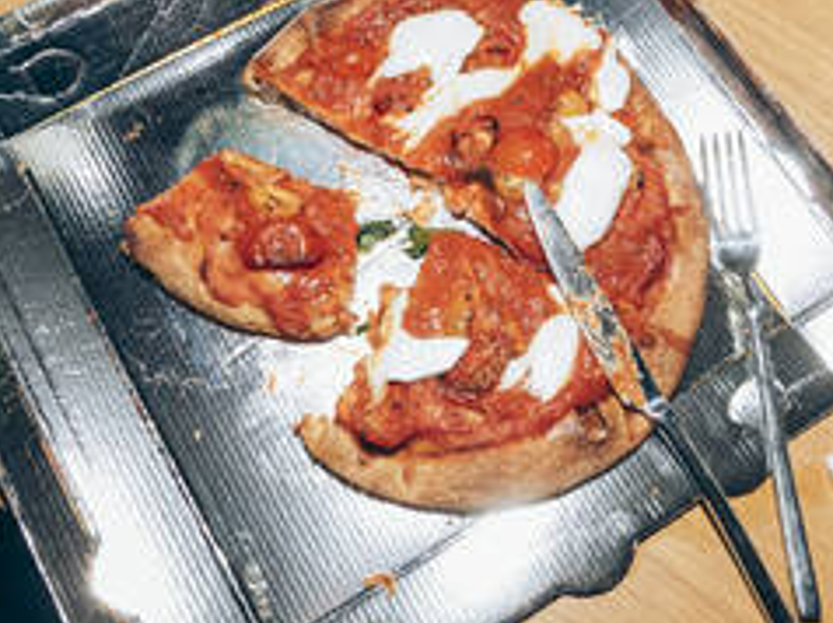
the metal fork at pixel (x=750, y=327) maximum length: 8.1 inches
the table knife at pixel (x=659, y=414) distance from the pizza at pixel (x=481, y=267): 3.7 inches
